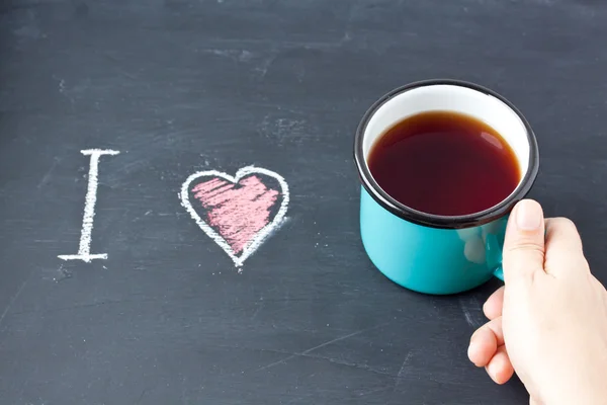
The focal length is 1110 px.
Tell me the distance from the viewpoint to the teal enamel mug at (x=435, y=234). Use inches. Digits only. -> 20.2
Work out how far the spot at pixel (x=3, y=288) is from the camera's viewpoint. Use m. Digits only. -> 0.563
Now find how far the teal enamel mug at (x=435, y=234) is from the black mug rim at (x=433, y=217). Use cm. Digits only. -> 1.5
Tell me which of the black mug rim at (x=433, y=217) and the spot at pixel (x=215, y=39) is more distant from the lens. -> spot at pixel (x=215, y=39)
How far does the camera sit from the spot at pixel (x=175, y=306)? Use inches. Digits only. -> 22.0
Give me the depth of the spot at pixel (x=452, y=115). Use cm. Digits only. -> 55.1
